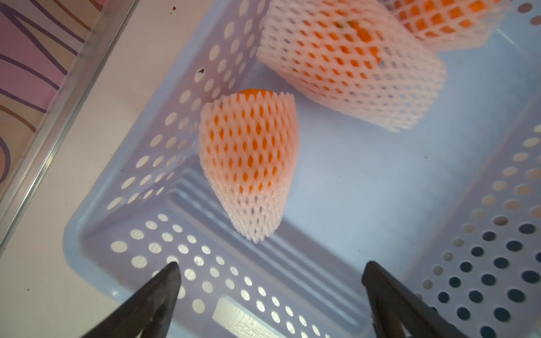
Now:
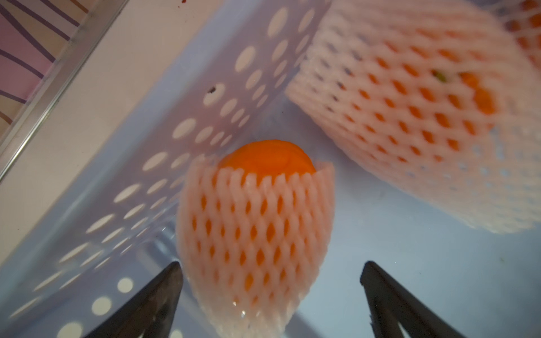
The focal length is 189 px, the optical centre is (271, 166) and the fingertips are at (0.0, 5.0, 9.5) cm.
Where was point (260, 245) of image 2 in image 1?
[254, 136]
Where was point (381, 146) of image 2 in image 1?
[318, 75]
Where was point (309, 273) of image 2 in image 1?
[283, 156]
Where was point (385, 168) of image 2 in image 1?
[324, 91]
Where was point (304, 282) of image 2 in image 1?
[284, 163]
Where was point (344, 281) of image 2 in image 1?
[318, 189]
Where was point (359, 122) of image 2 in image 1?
[302, 62]
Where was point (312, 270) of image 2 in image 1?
[287, 154]
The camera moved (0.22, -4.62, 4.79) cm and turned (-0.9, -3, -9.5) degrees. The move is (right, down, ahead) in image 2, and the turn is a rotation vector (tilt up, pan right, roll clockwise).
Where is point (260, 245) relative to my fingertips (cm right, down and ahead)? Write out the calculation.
Same point in image 1: (254, 136)
Lens distortion: small
Without the rotation = (254, 136) rotated by (0.9, 3, 9.5) degrees = (269, 131)
Disparity in y = 131 − 245 = -114 px
Pixels from centre = 131 − 166 = -35 px
Depth = (focal length × move down − pixels from centre × move ahead) ÷ disparity = (189 × (-4.62) − (-35) × 4.79) ÷ (-114) = (-873.18 − (-167.65)) ÷ (-114) = -705.53 ÷ (-114) = 6.2 cm
Right of the camera ≈ -0.4 cm
Down from the camera ≈ 2.4 cm
From the fingertips = (right, down, depth) − fingertips = (-0.4, 2.4, 6.2) − (0.0, 5.0, 9.5) = (-0.4, -2.6, -3.3) cm
Between the fingers? no
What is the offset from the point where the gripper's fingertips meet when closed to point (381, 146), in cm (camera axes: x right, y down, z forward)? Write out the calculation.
Same point in image 1: (318, 75)
Lens distortion: small, but non-square pixels can throw off triangulation
Estimated depth ≈ 8.0 cm
Right of the camera = (x − centre x) × depth ÷ focal length = (381 − 271) × 8.0 ÷ 189 = 4.7 cm
Down from the camera = (y − centre y) × depth ÷ focal length = (146 − 166) × 8.0 ÷ 189 = -0.8 cm
From the fingertips = (right, down, depth) − fingertips = (4.7, -0.8, 8.0) − (0.0, 5.0, 9.5) = (4.7, -5.8, -1.5) cm
Between the fingers? no
